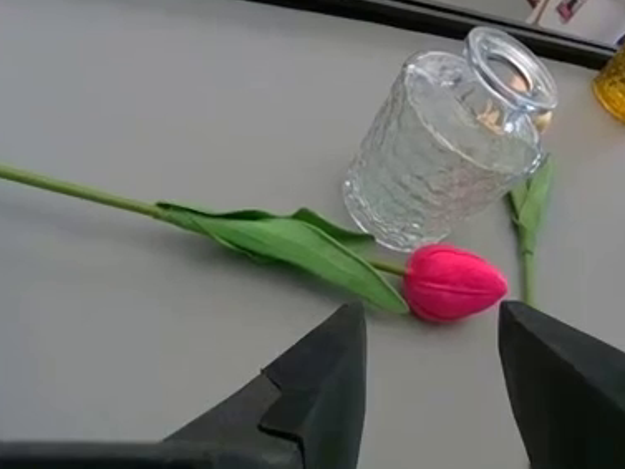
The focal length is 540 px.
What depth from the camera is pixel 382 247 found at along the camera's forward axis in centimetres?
26.5

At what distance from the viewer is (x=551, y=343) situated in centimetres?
7.8

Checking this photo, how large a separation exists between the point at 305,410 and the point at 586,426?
36 millimetres

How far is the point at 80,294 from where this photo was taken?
7.45 inches

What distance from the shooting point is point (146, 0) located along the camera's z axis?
28.9 cm

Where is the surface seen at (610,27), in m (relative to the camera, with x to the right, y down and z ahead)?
(1.267, -0.883, 2.138)

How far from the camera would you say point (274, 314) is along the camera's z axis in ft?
0.711

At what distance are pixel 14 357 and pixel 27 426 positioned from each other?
0.022 m

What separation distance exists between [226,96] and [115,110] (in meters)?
0.055

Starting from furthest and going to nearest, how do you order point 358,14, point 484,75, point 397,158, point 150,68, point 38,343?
point 358,14, point 150,68, point 397,158, point 484,75, point 38,343

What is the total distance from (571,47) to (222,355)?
0.438 meters

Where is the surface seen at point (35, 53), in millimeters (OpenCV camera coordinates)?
(-116, -76, 242)

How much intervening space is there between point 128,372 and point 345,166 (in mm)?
152

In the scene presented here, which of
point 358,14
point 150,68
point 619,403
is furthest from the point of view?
point 358,14

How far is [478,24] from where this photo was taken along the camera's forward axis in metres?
0.401

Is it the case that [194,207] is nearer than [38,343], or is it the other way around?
[38,343]

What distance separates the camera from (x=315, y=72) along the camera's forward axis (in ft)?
1.034

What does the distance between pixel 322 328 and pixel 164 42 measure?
0.757ft

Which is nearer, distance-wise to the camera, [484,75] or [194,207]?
[484,75]

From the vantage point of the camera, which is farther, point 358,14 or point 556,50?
point 556,50

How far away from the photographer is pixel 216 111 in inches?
10.53

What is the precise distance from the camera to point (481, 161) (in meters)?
0.212

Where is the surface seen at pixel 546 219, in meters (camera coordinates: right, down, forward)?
(0.153, -0.010, 0.335)
